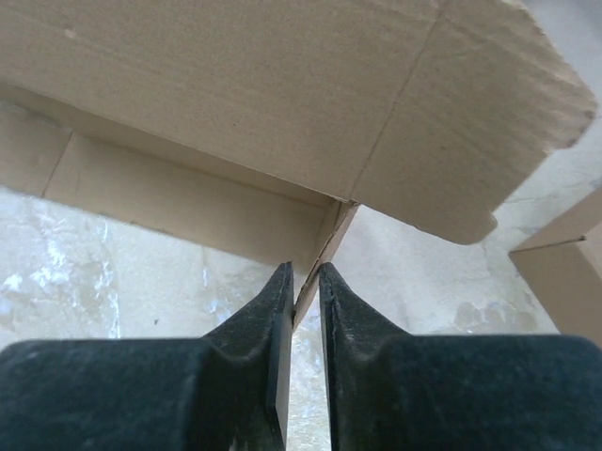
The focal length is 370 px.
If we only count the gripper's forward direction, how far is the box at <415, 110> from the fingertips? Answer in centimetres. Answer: ~1.2 cm
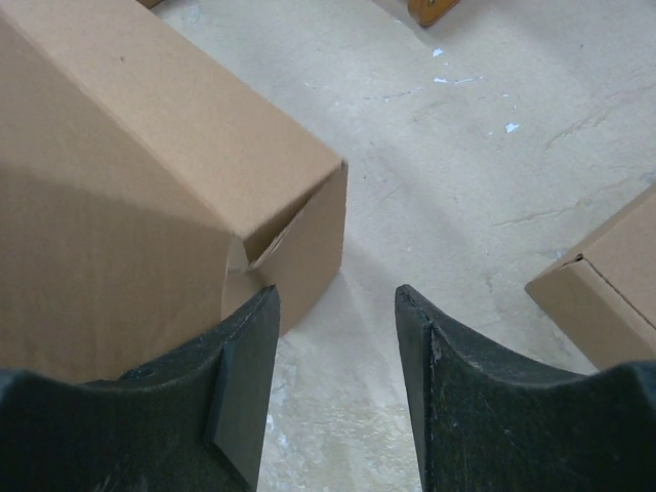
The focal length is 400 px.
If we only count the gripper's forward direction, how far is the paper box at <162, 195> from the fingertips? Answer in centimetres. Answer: ~2.5 cm
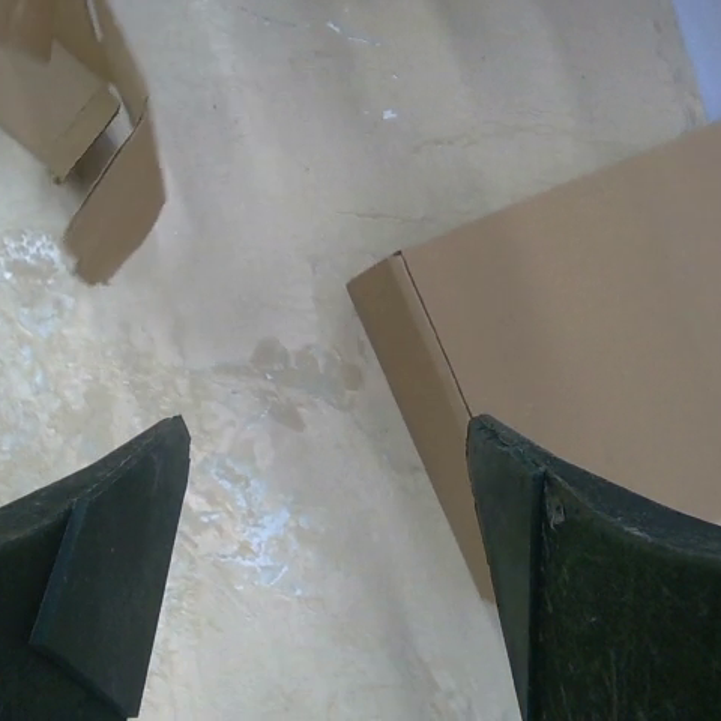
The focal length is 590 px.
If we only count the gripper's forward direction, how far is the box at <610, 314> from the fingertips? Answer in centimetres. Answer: ~11.2 cm
